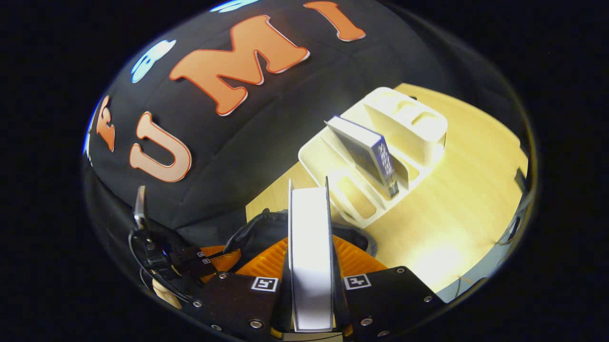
[INFO] the book at (309,256) depth (from camera): 10.5 cm
[INFO] the spot at (360,180) vs the spot at (404,109) nearer: the spot at (404,109)
[INFO] the spot at (223,123) distance to camera: 41.5 cm
[INFO] the spot at (326,256)/the spot at (182,198) closer to camera: the spot at (326,256)
[INFO] depth of the spot at (298,206): 13.3 cm
[INFO] lens-to-spot at (318,256) distance: 10.4 cm
[INFO] the book at (309,256) distance from the spot at (298,206): 5.1 cm
